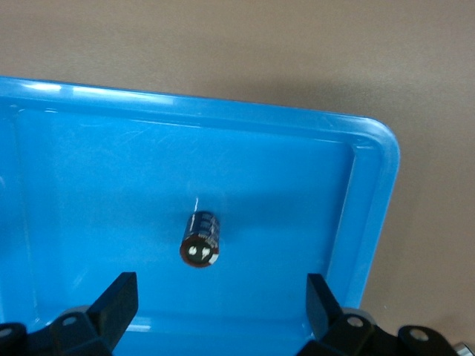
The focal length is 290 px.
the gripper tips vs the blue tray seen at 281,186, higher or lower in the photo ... Lower
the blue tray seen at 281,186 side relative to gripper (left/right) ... Right
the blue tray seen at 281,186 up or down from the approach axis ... Up
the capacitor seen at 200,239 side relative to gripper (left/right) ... Left
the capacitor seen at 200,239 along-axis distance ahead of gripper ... 2.2 in
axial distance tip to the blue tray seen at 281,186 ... 4.0 in
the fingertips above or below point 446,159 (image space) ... Below
